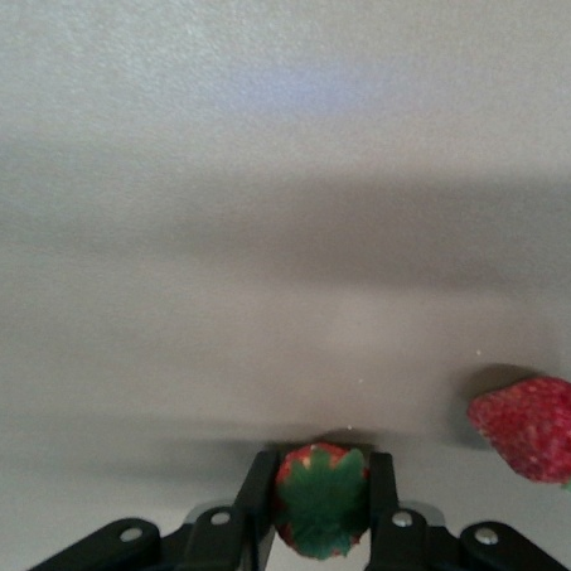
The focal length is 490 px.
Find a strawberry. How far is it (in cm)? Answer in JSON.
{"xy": [545, 422], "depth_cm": 12.8}
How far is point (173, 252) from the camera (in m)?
0.137
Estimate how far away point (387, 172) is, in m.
0.131
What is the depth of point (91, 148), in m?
0.128
